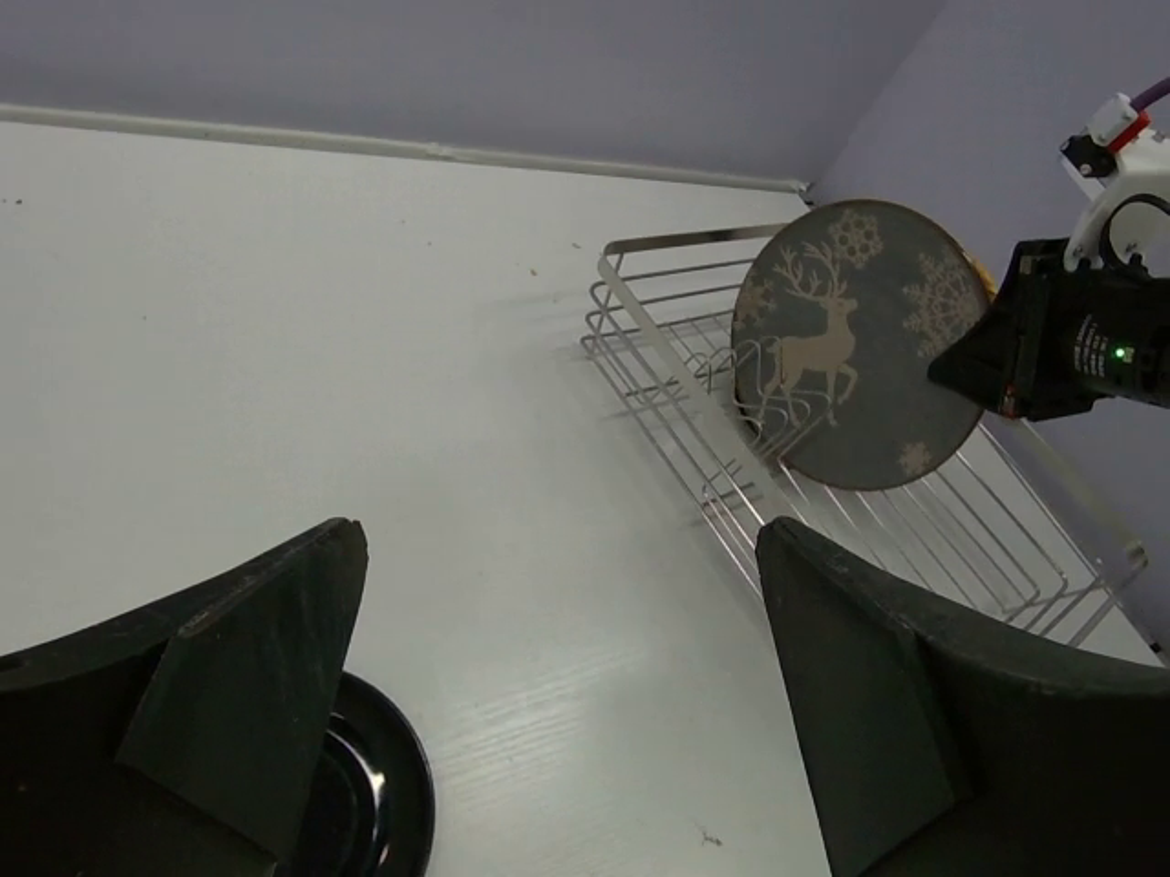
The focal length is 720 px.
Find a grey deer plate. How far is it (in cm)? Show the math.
Location: (863, 291)
Edge pixels: (845, 486), (870, 201)
Size in pixels = sqrt((870 - 845)^2 + (486 - 201)^2) = 286 px
Real size ≈ 21.1 cm
Distance = focal length * real size / size in pixels = 720 * 21.1 / 286 = 53.1 cm
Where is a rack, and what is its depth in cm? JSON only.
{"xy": [1000, 530], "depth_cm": 68.8}
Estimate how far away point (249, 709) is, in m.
0.100
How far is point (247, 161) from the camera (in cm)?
59.6
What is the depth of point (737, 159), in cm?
91.3
